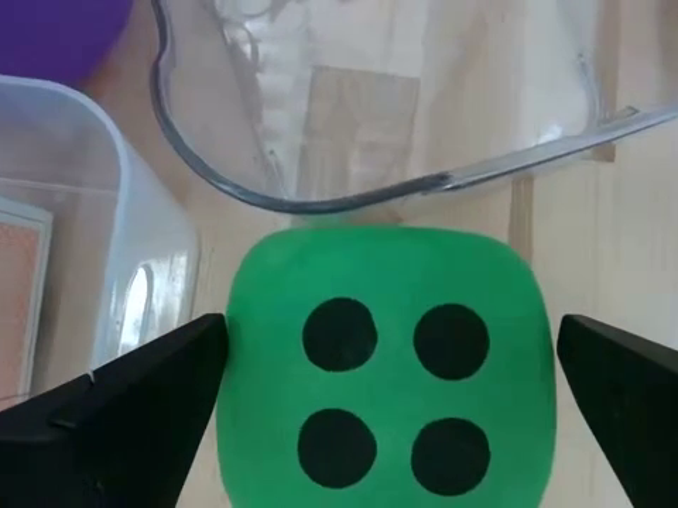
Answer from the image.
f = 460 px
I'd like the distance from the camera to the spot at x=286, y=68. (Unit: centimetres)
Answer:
around 20 cm
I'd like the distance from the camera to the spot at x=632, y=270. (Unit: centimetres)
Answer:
around 19 cm
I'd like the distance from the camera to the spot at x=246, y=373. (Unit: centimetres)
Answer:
around 11 cm
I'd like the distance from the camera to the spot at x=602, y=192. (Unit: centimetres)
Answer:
around 19 cm
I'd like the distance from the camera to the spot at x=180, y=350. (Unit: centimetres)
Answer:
around 8 cm
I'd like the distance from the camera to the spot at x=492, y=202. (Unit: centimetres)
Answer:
around 19 cm
